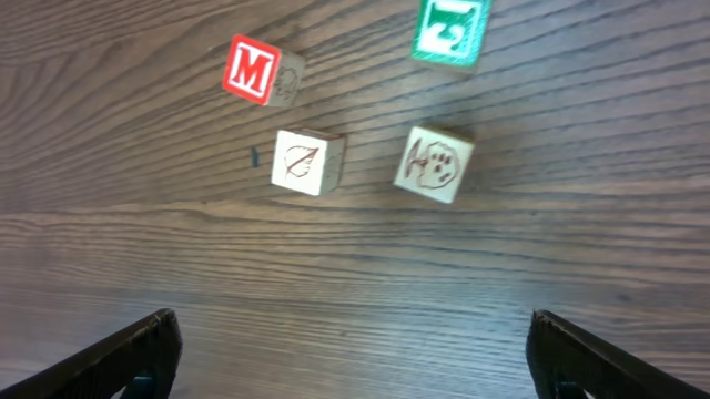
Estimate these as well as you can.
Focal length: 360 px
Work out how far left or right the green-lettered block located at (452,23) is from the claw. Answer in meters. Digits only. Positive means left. -0.043
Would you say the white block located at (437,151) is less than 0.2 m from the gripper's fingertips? yes
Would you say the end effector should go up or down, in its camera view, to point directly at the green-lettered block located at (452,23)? up
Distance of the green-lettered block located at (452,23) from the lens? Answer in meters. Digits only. 0.155
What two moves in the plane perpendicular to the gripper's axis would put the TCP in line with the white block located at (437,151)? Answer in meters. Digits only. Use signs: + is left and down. (-0.040, -0.021)
